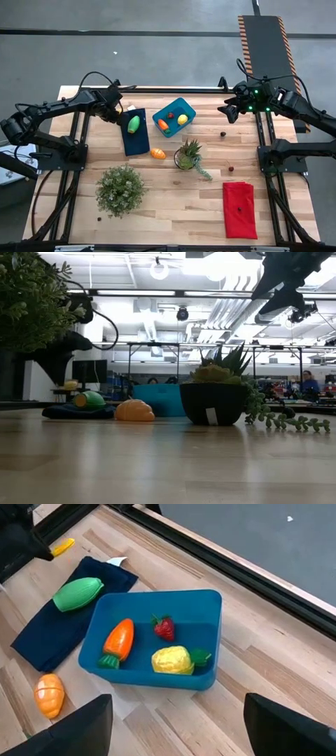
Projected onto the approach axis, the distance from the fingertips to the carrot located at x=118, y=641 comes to 29.8 cm.
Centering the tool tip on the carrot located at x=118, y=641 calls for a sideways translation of 6.5 cm to the left.
